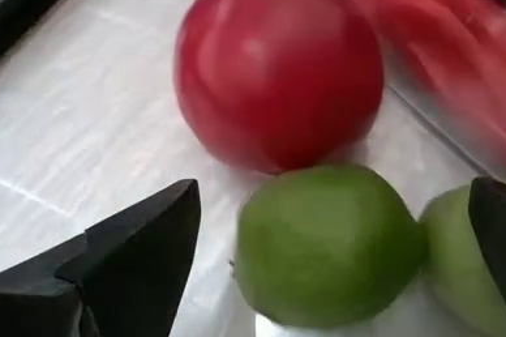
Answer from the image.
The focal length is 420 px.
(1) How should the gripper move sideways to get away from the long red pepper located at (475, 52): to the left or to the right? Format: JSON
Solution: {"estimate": "left"}
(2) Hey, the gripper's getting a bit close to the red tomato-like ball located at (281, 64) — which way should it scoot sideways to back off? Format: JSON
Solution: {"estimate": "right"}
